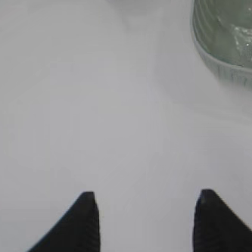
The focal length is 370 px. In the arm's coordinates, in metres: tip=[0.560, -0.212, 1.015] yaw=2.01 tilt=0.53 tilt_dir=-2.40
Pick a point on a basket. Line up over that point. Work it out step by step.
Basket: at (208, 54)
Spot straight below the gripper: (183, 169)
Error right in the image: about 0.024 m
Error up in the image: about 0.084 m
Image right, in the arm's axes = (cos(yaw), sin(yaw)) = (cos(2.01), sin(2.01)) = (-0.425, 0.905)
Image up, in the arm's axes = (-sin(yaw), cos(yaw)) = (-0.905, -0.425)
Move = error right * image right + error up * image up = 0.024 * (-0.425, 0.905) + 0.084 * (-0.905, -0.425) = (-0.086, -0.014) m
New position = tip + move = (0.560, -0.212) + (-0.086, -0.014) = (0.474, -0.226) m
Distance to move = sqrt((-0.086)^2 + (-0.014)^2) = 0.087 m
Lined up before moving (within 0.02 m)? 0.087 >= 0.02, so no
